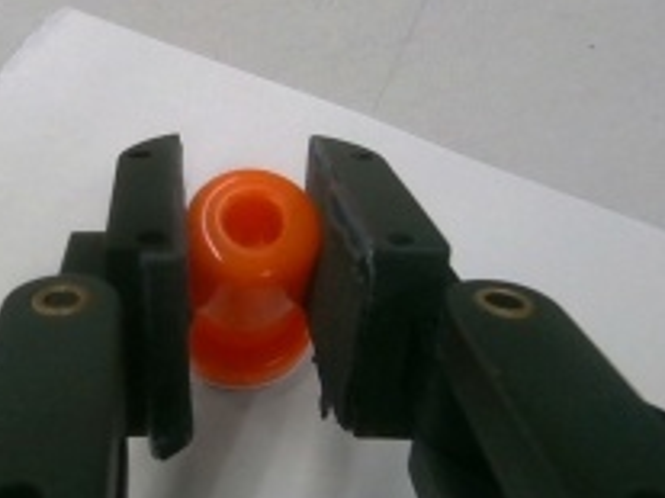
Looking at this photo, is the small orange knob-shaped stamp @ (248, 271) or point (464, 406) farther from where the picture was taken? the small orange knob-shaped stamp @ (248, 271)
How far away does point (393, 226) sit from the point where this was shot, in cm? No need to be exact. around 9 cm
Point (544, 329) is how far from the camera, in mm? around 76 mm
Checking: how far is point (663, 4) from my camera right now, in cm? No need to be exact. around 18 cm
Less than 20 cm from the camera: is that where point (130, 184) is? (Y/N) Y
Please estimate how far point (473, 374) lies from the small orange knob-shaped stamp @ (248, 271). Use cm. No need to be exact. around 4 cm
